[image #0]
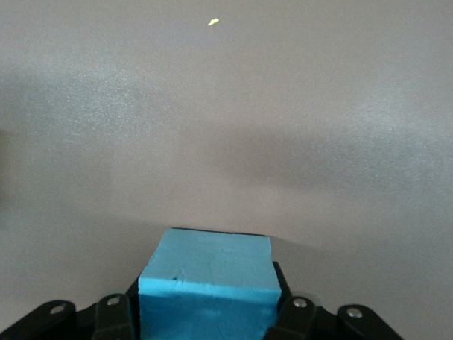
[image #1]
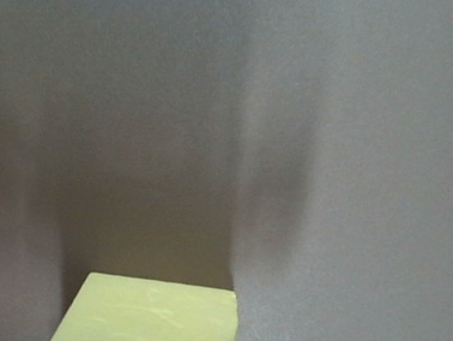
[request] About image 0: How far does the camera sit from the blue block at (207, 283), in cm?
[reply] 11.8 cm.
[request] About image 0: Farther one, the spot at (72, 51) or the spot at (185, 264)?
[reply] The spot at (72, 51).
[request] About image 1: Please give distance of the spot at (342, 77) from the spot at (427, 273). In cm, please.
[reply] 8.5 cm.
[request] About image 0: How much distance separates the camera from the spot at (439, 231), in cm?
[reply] 17.1 cm.
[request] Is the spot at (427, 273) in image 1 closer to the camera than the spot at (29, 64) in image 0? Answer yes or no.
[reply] No.
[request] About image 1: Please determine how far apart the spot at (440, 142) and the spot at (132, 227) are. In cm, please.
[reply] 12.2 cm.
